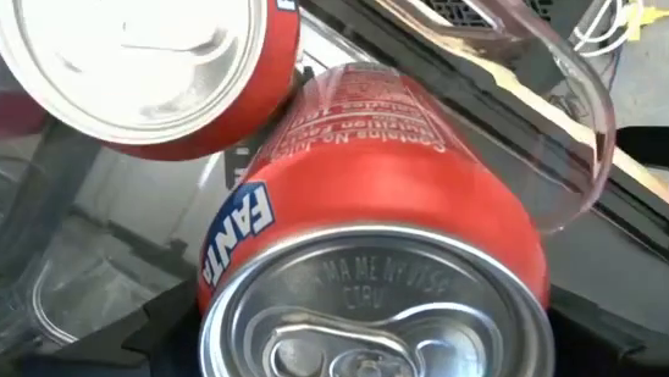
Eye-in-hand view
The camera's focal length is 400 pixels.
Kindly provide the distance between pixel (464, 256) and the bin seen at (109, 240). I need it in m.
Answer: The vector from pixel (464, 256) to the bin seen at (109, 240) has a length of 0.206 meters.
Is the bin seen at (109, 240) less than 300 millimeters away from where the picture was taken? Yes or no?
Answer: Yes
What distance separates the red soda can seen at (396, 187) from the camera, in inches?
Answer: The z-distance from the camera to the red soda can seen at (396, 187) is 2.5 inches.
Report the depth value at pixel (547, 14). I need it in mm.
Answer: Pixel (547, 14) is at a depth of 466 millimeters.
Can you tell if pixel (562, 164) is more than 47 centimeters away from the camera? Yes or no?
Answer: No
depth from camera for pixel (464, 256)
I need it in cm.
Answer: The distance from the camera to pixel (464, 256) is 6.2 centimeters.
